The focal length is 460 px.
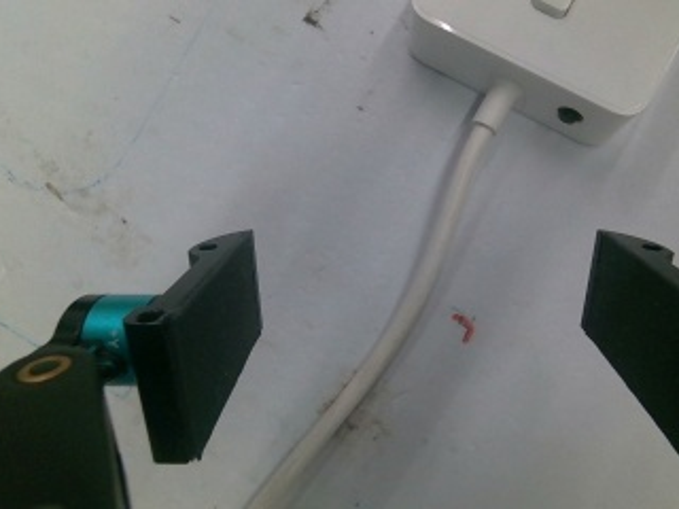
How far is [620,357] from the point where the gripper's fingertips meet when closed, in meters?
0.046

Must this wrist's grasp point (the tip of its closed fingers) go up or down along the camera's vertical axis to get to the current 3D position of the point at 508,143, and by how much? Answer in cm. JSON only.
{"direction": "up", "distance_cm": 4.9}

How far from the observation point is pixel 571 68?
14.1cm

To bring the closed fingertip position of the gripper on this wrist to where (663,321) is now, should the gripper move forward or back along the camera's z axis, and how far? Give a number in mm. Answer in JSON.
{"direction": "back", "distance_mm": 34}

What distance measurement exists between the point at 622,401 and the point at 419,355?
0.244 ft

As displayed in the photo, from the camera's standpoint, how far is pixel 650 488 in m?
0.151

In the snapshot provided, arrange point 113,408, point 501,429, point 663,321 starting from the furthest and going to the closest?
point 113,408 > point 501,429 > point 663,321

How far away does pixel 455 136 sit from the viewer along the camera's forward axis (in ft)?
0.568

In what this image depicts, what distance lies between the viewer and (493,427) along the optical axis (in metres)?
0.161

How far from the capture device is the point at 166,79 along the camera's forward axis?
0.636 feet

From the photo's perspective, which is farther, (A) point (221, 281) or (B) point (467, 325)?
(B) point (467, 325)

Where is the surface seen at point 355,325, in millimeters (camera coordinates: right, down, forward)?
(6, 27, 172)

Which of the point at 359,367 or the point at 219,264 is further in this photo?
the point at 359,367

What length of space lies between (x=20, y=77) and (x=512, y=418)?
24.1 centimetres

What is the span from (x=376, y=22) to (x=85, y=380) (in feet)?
0.554

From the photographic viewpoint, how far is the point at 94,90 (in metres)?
0.198

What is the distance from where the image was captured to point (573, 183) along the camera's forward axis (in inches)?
6.49

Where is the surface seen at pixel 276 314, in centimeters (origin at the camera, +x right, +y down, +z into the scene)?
(-2.3, 2.3, 17.7)

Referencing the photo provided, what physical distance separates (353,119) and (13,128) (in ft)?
0.466

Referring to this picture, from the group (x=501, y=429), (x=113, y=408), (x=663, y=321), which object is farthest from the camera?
(x=113, y=408)

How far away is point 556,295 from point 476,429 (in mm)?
57

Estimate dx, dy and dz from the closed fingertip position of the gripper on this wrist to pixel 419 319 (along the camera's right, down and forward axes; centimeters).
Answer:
(0.9, 1.8, 5.7)

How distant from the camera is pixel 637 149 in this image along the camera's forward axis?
162mm

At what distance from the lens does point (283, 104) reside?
0.607 ft

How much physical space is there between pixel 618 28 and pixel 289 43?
120 millimetres

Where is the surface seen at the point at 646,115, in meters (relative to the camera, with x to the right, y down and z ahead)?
(0.116, -0.053, 0.163)
